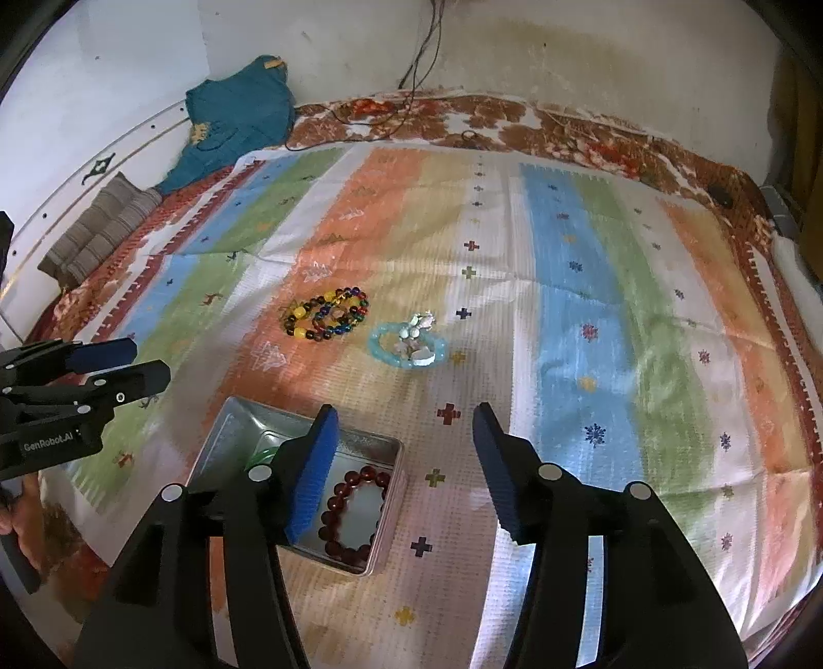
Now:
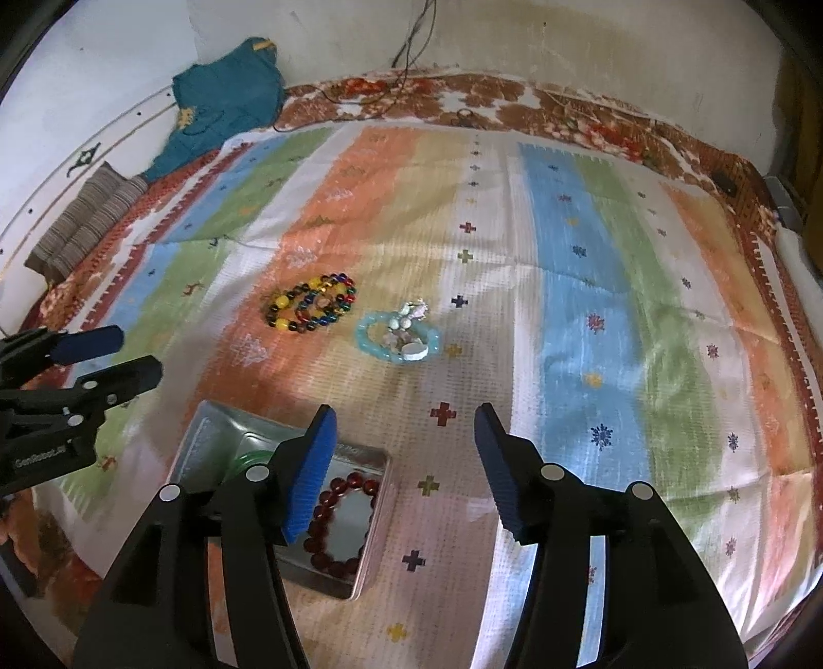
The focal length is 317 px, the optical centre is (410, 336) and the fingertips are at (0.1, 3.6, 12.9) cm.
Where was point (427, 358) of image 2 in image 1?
[434, 364]
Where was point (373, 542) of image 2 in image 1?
[383, 530]
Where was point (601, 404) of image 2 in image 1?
[595, 406]
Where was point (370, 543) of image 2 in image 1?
[381, 531]
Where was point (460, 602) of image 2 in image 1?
[463, 587]
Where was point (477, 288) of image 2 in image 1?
[480, 302]
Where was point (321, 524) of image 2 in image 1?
[335, 514]
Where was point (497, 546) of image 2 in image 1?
[498, 533]
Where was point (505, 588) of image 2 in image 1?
[506, 574]
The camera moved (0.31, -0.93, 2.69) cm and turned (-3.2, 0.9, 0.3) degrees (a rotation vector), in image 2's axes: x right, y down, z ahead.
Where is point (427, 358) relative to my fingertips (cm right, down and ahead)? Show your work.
Match in image 1: (434, 364)
Lens distortion: small
With the camera's turn undone = (434, 364) rotated by (3.2, -0.9, -0.3) degrees = (429, 346)
Shift in y = 346 − 358 = -12 px
Pixels from centre = 346 − 336 = 10 px
Depth = (focal length × move down − pixels from centre × move ahead) ÷ shift = (317 × (-0.93) − 10 × 2.69) ÷ (-12) = (-294.81 − 26.9) ÷ (-12) = -321.71 ÷ (-12) = 26.8 cm
Right of the camera = (x − centre x) × depth ÷ focal length = (427 − 410) × 26.8 ÷ 317 = 1.4 cm
Down from the camera = (y − centre y) × depth ÷ focal length = (358 − 336) × 26.8 ÷ 317 = 1.9 cm
Offset = (right, down, depth) − fingertips = (1.4, 1.9, 26.8) − (0.1, 3.6, 12.9) = (1.3, -1.7, 13.9) cm
Between the fingers? no
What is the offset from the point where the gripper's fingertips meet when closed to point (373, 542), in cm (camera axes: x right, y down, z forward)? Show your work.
Match in image 1: (383, 530)
Lens distortion: too large to triangulate
Estimated depth ≈ 15.3 cm
Right of the camera ≈ -2.1 cm
Down from the camera ≈ 11.8 cm
Offset = (right, down, depth) − fingertips = (-2.1, 11.8, 15.3) − (0.1, 3.6, 12.9) = (-2.2, 8.2, 2.4) cm
Between the fingers? no
